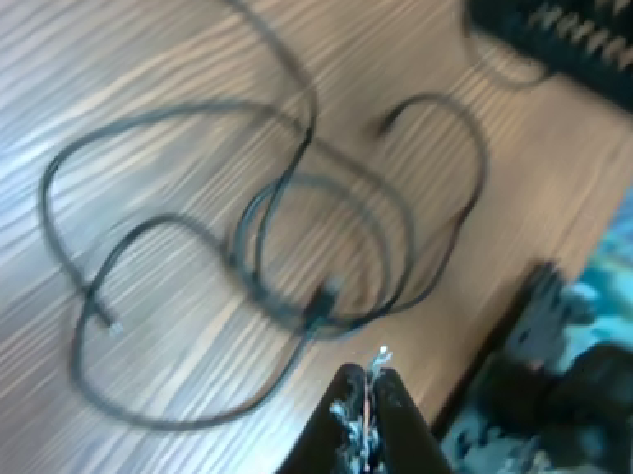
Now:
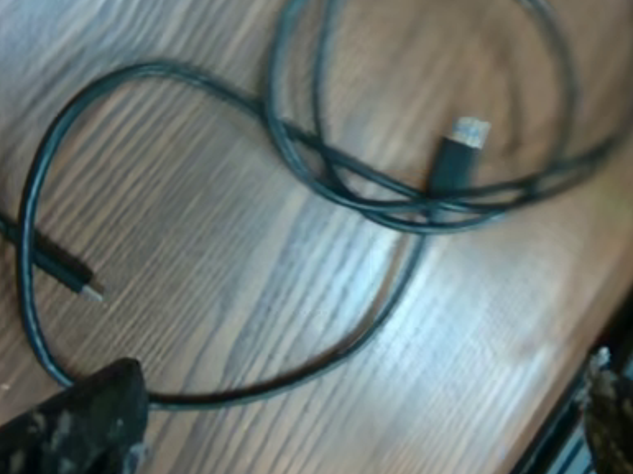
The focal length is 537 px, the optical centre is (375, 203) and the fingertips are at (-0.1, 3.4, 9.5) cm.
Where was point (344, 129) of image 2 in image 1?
[267, 269]
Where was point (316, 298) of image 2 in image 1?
[232, 370]
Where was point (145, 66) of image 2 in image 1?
[174, 218]
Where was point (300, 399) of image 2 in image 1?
[209, 441]
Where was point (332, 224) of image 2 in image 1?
[250, 324]
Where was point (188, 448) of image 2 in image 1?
[129, 461]
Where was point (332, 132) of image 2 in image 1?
[262, 269]
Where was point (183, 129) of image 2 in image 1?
[183, 253]
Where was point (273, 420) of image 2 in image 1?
[189, 454]
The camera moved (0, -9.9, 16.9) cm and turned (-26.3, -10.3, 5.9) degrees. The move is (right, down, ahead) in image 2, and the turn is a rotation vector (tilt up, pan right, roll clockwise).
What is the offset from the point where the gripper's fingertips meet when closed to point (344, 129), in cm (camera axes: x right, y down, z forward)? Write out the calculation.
Match in image 1: (267, 269)
Lens distortion: small
With the camera's turn undone = (267, 269) rotated by (26.3, 10.3, -5.9) degrees = (358, 22)
Disparity in y = 22 - 129 = -107 px
Pixels from centre = 22 - 203 = -181 px
Depth = (focal length × move down - pixels from centre × move ahead) / disparity = (537 × (-9.9) - (-181) × 16.9) / (-107) = (-5316.3 - (-3058.9)) / (-107) = -2257.4 / (-107) = 21.1 cm
Right of the camera = (x - centre x) × depth / focal length = (344 - 375) × 21.1 / 537 = -1.2 cm
Down from the camera = (y - centre y) × depth / focal length = (129 - 203) × 21.1 / 537 = -2.9 cm
Offset = (right, down, depth) - fingertips = (-1.2, -2.9, 21.1) - (-0.1, 3.4, 9.5) = (-1.1, -6.3, 11.6) cm
Is that point where the fingertips would close? no
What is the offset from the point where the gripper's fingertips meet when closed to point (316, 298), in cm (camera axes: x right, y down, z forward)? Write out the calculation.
Match in image 1: (232, 370)
Lens distortion: small
With the camera's turn undone = (232, 370) rotated by (26.3, 10.3, -5.9) degrees = (341, 124)
Disparity in y = 124 - 298 = -174 px
Pixels from centre = 124 - 203 = -79 px
Depth = (focal length × move down - pixels from centre × move ahead) / disparity = (537 × (-9.9) - (-79) × 16.9) / (-174) = (-5316.3 - (-1335.1)) / (-174) = -3981.2 / (-174) = 22.9 cm
Right of the camera = (x - centre x) × depth / focal length = (316 - 375) × 22.9 / 537 = -2.5 cm
Down from the camera = (y - centre y) × depth / focal length = (298 - 203) × 22.9 / 537 = 4.1 cm
Offset = (right, down, depth) - fingertips = (-2.5, 4.1, 22.9) - (-0.1, 3.4, 9.5) = (-2.4, 0.7, 13.4) cm
Is that point where the fingertips would close? no
